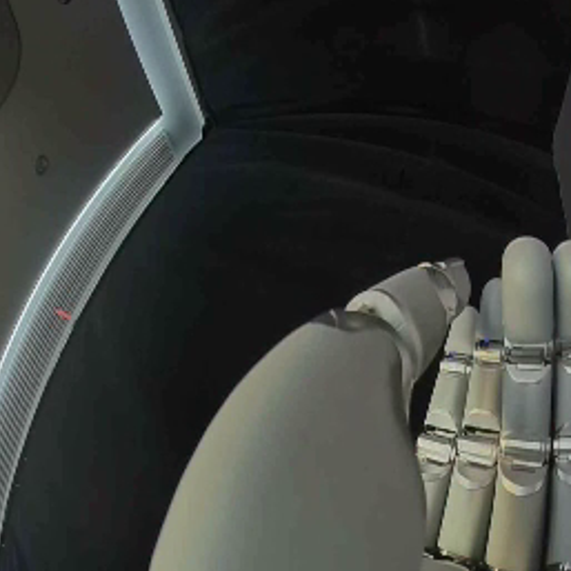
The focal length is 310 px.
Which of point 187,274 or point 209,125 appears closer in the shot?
point 187,274

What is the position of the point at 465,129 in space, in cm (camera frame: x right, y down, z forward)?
(66.9, -54.4, 104.0)

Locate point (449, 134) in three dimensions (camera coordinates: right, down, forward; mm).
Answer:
(597, -510, 1041)

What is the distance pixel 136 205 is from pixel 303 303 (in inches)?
37.09

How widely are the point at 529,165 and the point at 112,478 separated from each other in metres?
1.57

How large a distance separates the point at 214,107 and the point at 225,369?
135.8 cm

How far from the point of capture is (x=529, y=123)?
0.87 m

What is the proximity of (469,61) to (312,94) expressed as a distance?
0.69m

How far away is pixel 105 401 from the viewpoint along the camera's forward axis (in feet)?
2.76

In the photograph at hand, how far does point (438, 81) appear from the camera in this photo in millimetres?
1023

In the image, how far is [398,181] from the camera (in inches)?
37.38

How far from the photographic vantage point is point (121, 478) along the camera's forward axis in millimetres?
701

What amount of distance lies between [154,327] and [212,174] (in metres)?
0.61

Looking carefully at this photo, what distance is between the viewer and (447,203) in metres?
0.84

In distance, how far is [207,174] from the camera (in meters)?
1.32

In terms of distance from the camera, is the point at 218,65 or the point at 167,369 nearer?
the point at 167,369

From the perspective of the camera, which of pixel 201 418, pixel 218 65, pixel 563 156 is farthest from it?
pixel 218 65

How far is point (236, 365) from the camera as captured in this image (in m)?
0.75

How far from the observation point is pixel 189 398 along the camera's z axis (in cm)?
74.9

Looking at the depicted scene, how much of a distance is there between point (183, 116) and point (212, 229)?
756 millimetres

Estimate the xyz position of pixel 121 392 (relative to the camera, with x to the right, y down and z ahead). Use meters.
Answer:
(-0.502, 0.219, 0.839)

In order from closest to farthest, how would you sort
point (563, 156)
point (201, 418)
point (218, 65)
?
point (563, 156) < point (201, 418) < point (218, 65)

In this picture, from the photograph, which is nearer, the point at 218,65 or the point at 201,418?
the point at 201,418
